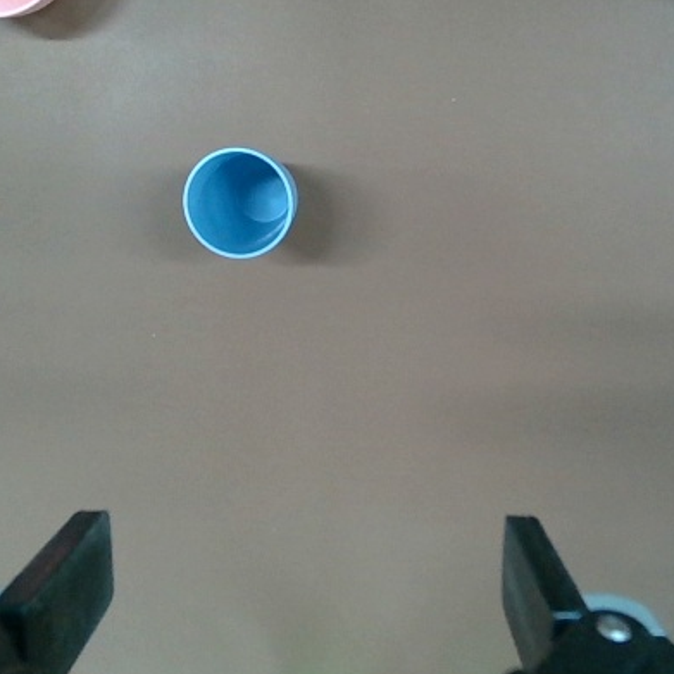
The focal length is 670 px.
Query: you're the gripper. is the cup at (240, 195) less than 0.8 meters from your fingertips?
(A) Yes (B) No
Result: (A)
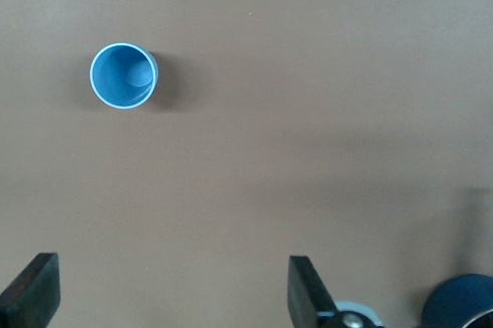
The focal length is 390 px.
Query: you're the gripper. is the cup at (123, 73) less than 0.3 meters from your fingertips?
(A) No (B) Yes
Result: (A)
